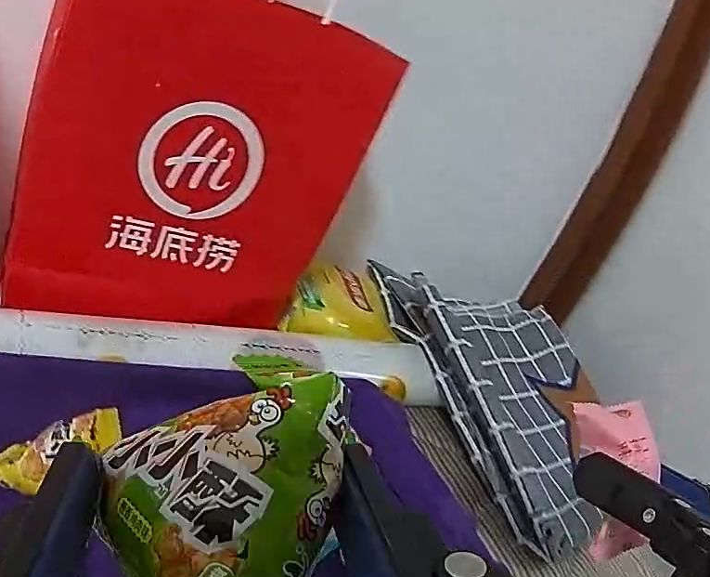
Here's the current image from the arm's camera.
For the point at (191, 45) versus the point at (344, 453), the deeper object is the point at (191, 45).
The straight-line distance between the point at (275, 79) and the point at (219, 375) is 20.1cm.
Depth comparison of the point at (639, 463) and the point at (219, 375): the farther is the point at (219, 375).
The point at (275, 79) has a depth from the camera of 35.1cm.
